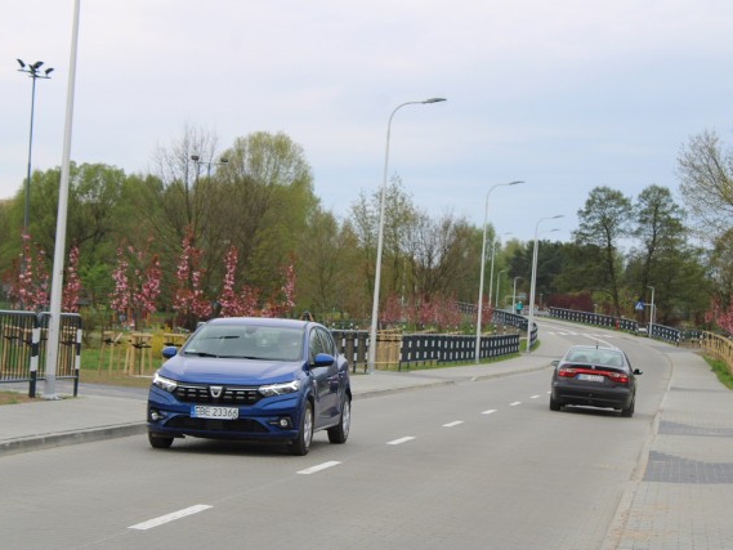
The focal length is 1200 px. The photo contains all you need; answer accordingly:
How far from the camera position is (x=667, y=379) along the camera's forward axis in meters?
52.3

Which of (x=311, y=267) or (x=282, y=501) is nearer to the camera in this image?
(x=282, y=501)

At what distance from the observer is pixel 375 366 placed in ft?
144

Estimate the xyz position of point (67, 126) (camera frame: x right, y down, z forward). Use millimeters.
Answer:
(-4700, -2330, 18872)

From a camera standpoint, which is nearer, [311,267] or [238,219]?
[238,219]

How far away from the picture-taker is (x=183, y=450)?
46.0ft

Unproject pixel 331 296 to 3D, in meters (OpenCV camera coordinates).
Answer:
(-1.88, 1.19, 64.95)

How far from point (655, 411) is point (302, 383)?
1750cm

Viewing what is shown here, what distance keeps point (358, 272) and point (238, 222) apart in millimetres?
17152

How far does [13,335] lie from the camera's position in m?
17.6

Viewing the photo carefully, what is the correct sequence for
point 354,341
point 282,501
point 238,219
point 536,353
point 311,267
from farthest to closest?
point 536,353 > point 311,267 > point 238,219 > point 354,341 > point 282,501

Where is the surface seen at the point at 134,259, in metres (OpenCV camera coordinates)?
(-10.16, -0.68, 52.56)

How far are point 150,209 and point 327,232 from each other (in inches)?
604

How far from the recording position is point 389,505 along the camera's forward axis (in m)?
10.3

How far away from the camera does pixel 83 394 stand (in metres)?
20.4

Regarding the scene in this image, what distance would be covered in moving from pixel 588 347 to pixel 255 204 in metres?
28.0

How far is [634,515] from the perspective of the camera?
10.1m

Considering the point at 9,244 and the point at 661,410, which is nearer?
the point at 661,410

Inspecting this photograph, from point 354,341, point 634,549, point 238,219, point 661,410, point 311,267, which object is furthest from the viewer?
point 311,267

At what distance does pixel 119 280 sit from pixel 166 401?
25.4 metres

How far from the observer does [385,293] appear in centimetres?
7356

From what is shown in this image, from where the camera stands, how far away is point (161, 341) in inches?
1229

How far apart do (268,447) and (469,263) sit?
62687 millimetres
